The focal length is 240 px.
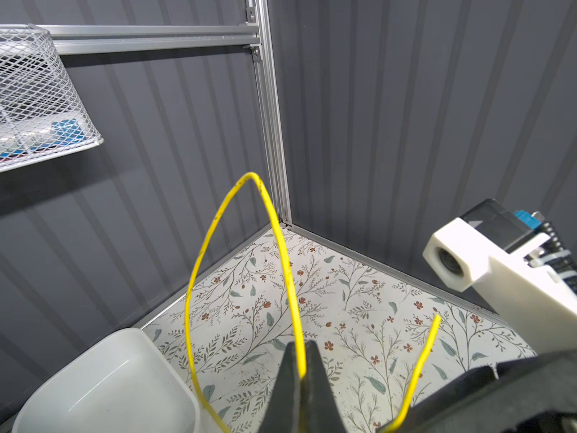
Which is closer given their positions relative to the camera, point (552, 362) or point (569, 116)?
point (552, 362)

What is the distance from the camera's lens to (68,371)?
38.4cm

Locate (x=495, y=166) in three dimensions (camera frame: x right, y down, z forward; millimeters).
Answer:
(332, -74, 373)

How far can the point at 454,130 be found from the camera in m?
0.388

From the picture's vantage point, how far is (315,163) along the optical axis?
62.6 centimetres

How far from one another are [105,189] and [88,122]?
6.43 inches

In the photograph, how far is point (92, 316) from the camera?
473mm

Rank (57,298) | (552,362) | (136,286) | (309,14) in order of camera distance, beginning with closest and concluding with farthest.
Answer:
(552,362) → (57,298) → (309,14) → (136,286)

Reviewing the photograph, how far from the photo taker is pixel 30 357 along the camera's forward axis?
1.378 feet

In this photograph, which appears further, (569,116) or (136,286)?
(136,286)

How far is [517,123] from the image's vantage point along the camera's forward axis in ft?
1.092

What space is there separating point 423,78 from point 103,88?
1.658ft

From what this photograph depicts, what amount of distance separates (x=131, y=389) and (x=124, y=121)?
414 mm

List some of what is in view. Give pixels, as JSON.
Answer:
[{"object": "yellow cable", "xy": [193, 273]}]

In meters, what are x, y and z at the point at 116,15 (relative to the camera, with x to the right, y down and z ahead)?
(-0.254, -0.280, 0.376)

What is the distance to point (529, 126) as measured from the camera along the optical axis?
0.326 m

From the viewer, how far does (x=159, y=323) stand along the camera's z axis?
1.664 feet

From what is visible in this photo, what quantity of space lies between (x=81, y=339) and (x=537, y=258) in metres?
0.650
